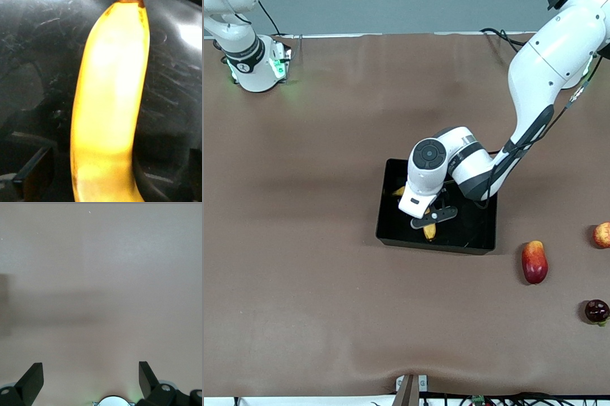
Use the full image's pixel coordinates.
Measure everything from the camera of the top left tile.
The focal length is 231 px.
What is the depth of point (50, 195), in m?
0.165
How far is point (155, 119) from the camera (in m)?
0.157
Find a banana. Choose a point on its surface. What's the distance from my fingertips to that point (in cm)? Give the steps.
Where the fingertips would meet: at (121, 161), depth: about 16.4 cm
Banana: at (110, 102), depth: about 11.5 cm
Forward = object depth - fingertip depth = 11.5 - 16.4 = -4.9 cm
Right of the fingertips: about -0.2 cm
Down from the fingertips: about -4.9 cm
Straight-line distance = sqrt(forward^2 + right^2 + down^2) = sqrt((-4.9)^2 + (-0.2)^2 + (-4.9)^2) = 6.9 cm
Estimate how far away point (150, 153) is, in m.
0.161
